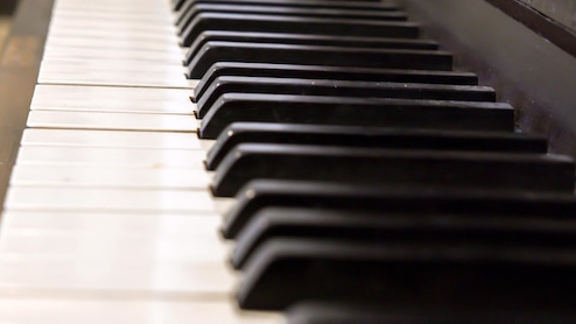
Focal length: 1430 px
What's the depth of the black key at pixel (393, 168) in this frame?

~34.7 cm

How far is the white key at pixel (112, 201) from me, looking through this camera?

~33.8 cm

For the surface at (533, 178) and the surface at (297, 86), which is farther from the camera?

the surface at (297, 86)

